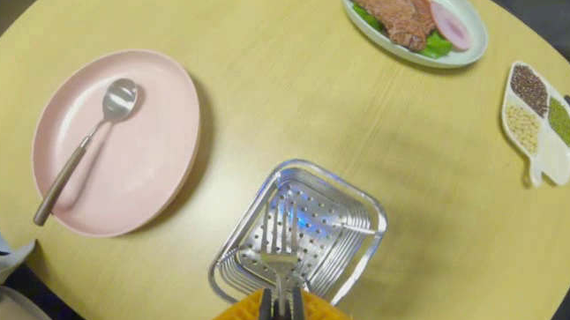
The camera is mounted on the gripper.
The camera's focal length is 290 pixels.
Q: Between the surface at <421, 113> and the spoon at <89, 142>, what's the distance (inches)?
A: 14.3 in.
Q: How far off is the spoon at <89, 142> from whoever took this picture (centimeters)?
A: 26.5 cm.
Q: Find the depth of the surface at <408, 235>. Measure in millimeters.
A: 258 mm.
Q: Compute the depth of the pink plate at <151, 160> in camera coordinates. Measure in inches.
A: 10.4 in.
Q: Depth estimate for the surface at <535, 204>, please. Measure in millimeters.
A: 257 mm.
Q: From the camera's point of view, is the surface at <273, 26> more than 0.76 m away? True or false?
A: False.
